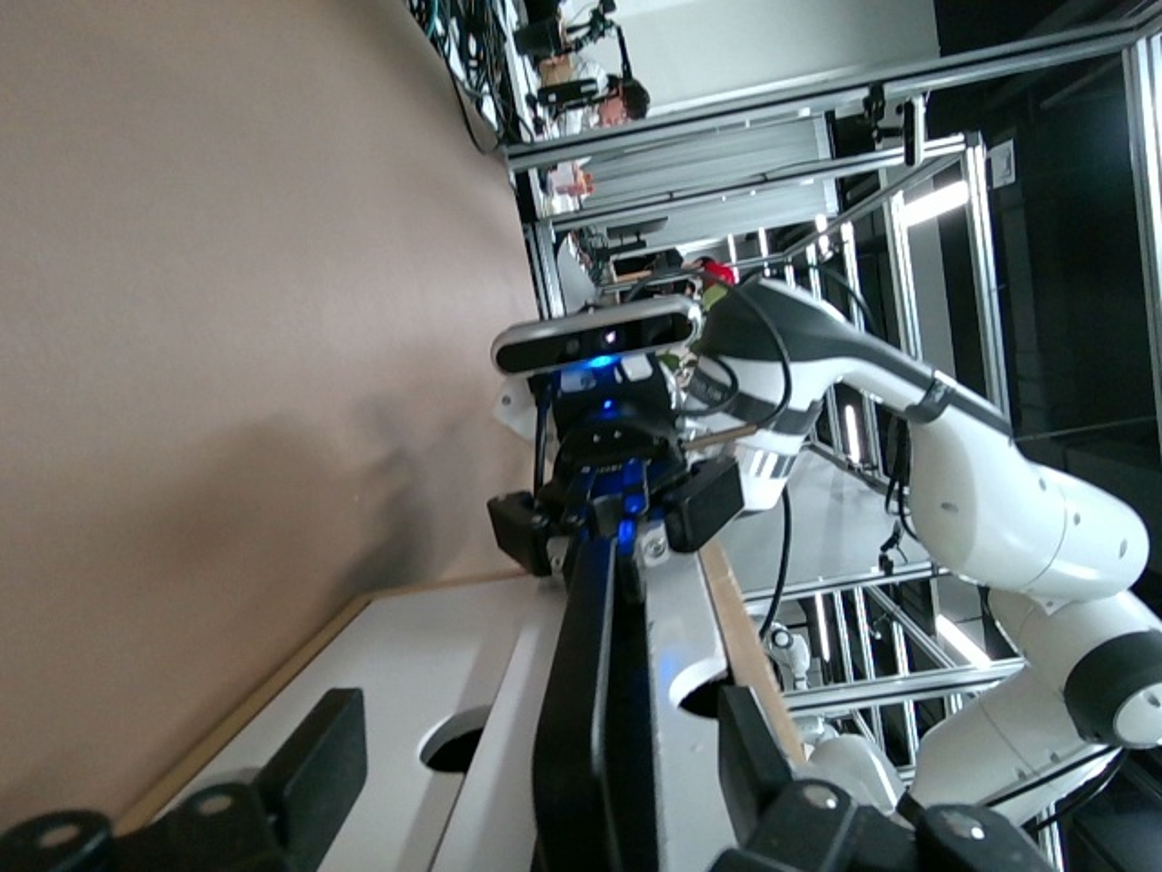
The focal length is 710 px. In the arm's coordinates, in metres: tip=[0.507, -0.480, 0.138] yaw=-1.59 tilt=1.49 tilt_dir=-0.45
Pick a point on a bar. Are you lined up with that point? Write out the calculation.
Bar: pixel (592, 689)
Where the gripper would land if lowered vertically: (542, 710)
Error right in the image ≈ -0.005 m (measured in the arm's xy plane; from this camera angle, the point appears right of the landing spot)
Error up in the image ≈ 0.000 m
Image right, in the arm's axes = (cos(yaw), sin(yaw)) = (cos(-1.59), sin(-1.59)) = (-0.019, -1.000)
Image up, in the arm's axes = (-sin(yaw), cos(yaw)) = (1.000, -0.019)
Move = error right * image right + error up * image up = -0.005 * (-0.019, -1.000) + 0.000 * (1.000, -0.019) = (0.000, 0.005) m
Target = tip + move = (0.507, -0.480) + (0.000, 0.005) = (0.507, -0.475) m
Distance to move = sqrt(0.000^2 + 0.005^2) = 0.005 m
Lined up (within 0.02 m)? 0.005 < 0.02, so yes
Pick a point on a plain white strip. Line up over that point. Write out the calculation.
Plain white strip: pixel (505, 745)
Where the gripper would land if lowered vertically: (542, 710)
Error right in the image ≈ 0.042 m (measured in the arm's xy plane; from this camera angle, the point appears left of the landing spot)
Error up in the image ≈ 0.025 m (measured in the arm's xy plane; from this camera angle, the point appears below the landing spot)
Image right, in the arm's axes = (cos(yaw), sin(yaw)) = (cos(-1.59), sin(-1.59)) = (-0.019, -1.000)
Image up, in the arm's axes = (-sin(yaw), cos(yaw)) = (1.000, -0.019)
Move = error right * image right + error up * image up = 0.042 * (-0.019, -1.000) + 0.025 * (1.000, -0.019) = (0.024, -0.042) m
Target = tip + move = (0.507, -0.480) + (0.024, -0.042) = (0.531, -0.522) m
Distance to move = sqrt(0.024^2 + (-0.042)^2) = 0.048 m
Already lined up (within 0.02 m)? 0.048 >= 0.02, so no
